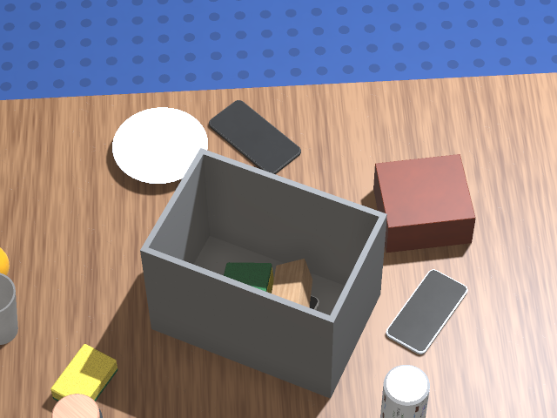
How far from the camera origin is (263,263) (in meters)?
2.483

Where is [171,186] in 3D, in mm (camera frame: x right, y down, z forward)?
(-175, -36, 2623)

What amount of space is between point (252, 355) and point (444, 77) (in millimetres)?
1376

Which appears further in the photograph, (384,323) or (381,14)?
(381,14)

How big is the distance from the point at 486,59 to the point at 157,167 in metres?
1.226

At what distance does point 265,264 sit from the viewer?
8.139ft

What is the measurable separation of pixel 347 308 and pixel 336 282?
23.2cm

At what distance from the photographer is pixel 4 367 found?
243.2 centimetres

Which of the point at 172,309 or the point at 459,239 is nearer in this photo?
the point at 172,309

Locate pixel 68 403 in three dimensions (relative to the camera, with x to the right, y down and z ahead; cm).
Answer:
(-29.6, 27.4, 225.8)

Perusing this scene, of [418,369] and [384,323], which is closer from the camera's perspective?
[418,369]

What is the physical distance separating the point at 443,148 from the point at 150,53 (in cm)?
116.5

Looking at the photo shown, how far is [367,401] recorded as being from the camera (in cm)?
239.3

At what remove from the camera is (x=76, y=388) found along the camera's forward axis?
2.376 metres

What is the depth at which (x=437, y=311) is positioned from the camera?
247.3cm

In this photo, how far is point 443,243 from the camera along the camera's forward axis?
254.3 cm

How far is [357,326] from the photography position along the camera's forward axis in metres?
2.403

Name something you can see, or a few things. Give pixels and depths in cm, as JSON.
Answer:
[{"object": "plate", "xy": [158, 144], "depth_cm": 266.8}, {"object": "phone", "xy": [426, 312], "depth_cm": 247.2}]
